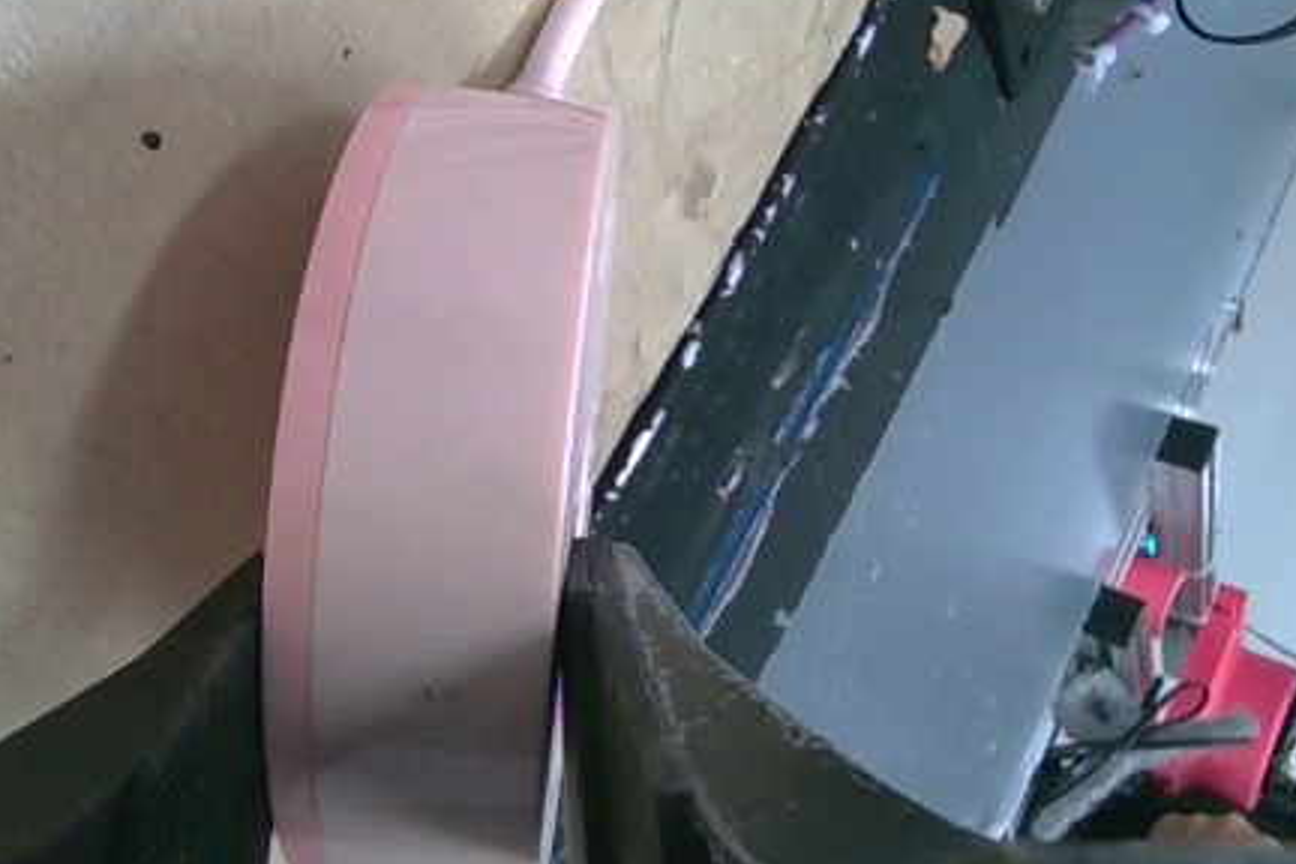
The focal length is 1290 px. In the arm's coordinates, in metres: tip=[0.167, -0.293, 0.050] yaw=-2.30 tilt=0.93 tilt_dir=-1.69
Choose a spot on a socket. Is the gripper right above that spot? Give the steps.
Socket: pixel (436, 493)
Going straight down, the gripper lands at: (192, 441)
Gap right in the picture: about -0.017 m, after correcting for the viewing angle (in raw pixels, the point is right of the landing spot)
Gap up in the picture: about 0.021 m, after correcting for the viewing angle (in raw pixels, the point is below the landing spot)
Picture right, in the arm's axes = (cos(yaw), sin(yaw)) = (cos(-2.30), sin(-2.30)) = (-0.666, -0.746)
Picture up, in the arm's axes = (-sin(yaw), cos(yaw)) = (0.746, -0.666)
Move = gap right * picture right + gap up * picture up = -0.017 * (-0.666, -0.746) + 0.021 * (0.746, -0.666) = (0.027, -0.001) m
New position = tip + move = (0.167, -0.293) + (0.027, -0.001) = (0.194, -0.294) m
Distance to move = sqrt(0.027^2 + (-0.001)^2) = 0.027 m
Lined up (within 0.02 m)? 0.027 >= 0.02, so no
